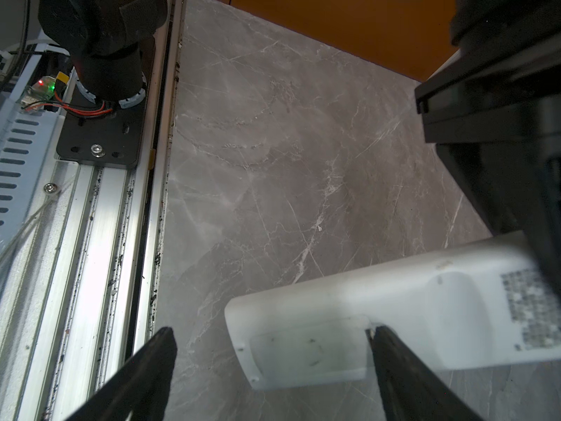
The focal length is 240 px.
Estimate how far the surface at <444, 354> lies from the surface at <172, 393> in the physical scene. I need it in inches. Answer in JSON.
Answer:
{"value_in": 8}
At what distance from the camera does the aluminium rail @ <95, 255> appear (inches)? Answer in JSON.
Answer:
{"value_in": 9}
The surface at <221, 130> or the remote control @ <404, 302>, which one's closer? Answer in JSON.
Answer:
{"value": "remote control @ <404, 302>"}
